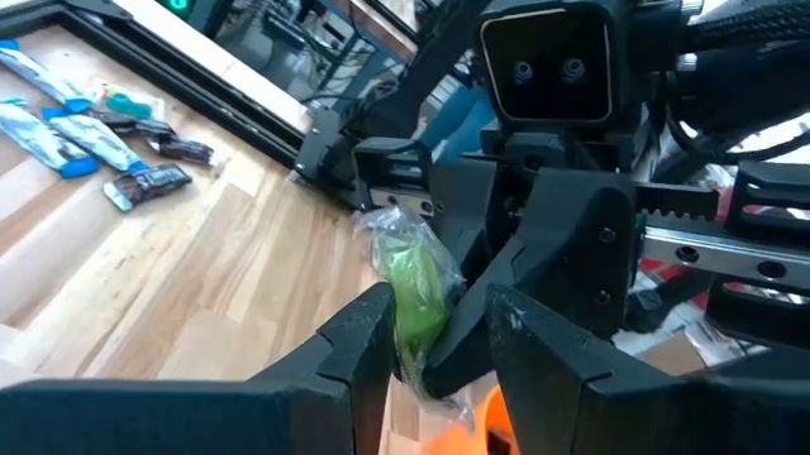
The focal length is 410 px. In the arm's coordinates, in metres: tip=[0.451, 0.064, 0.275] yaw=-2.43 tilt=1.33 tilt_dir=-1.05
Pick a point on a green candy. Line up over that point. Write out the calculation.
Green candy: at (418, 293)
Where the gripper would land: (431, 314)
Gap right in the image ≈ -0.005 m
Gap up in the image ≈ 0.003 m
Image right, in the arm's axes = (cos(yaw), sin(yaw)) = (cos(-2.43), sin(-2.43)) = (-0.757, -0.653)
Image up, in the arm's axes = (-sin(yaw), cos(yaw)) = (0.653, -0.757)
Move = gap right × image right + gap up × image up = -0.005 × (-0.757, -0.653) + 0.003 × (0.653, -0.757) = (0.006, 0.001) m
Target = tip + move = (0.451, 0.064) + (0.006, 0.001) = (0.457, 0.065) m
Distance to move = √(0.006² + 0.001²) = 0.006 m
Lined up before moving (within 0.02 m)? 0.006 < 0.02, so yes
